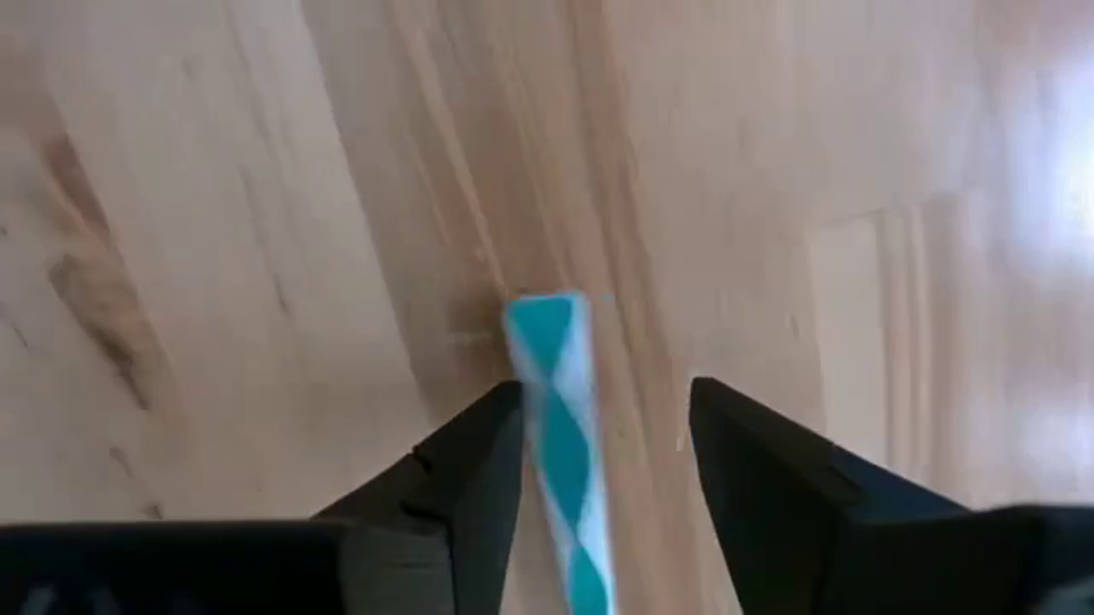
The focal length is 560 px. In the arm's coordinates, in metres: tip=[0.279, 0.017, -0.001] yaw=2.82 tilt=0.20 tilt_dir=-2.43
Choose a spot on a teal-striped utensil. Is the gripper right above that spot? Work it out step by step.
Teal-striped utensil: pixel (551, 368)
Spot straight below the gripper: (599, 381)
Offset right in the image ≈ -0.011 m
Offset up in the image ≈ 0.009 m
Image right, in the arm's axes = (cos(yaw), sin(yaw)) = (cos(2.82), sin(2.82)) = (-0.949, 0.316)
Image up, in the arm's axes = (-sin(yaw), cos(yaw)) = (-0.316, -0.949)
Move = offset right * image right + offset up * image up = -0.011 * (-0.949, 0.316) + 0.009 * (-0.316, -0.949) = (0.008, -0.012) m
New position = tip + move = (0.279, 0.017) + (0.008, -0.012) = (0.287, 0.005) m
Distance to move = sqrt(0.008^2 + (-0.012)^2) = 0.014 m
Lined up (within 0.02 m)? 0.014 < 0.02, so yes
